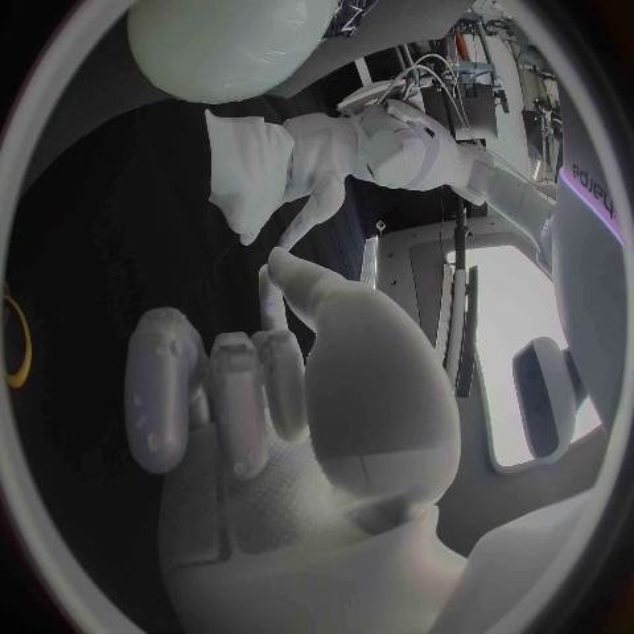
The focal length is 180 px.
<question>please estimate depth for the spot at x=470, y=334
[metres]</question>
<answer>Approximately 0.424 m.</answer>
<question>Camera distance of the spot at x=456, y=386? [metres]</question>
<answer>Approximately 0.415 m.</answer>
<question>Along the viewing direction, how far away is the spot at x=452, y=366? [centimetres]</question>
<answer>Approximately 43.2 cm.</answer>
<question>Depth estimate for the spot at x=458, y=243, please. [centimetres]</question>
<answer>Approximately 51.4 cm.</answer>
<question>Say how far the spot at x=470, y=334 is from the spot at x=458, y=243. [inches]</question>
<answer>Approximately 11.3 in.</answer>
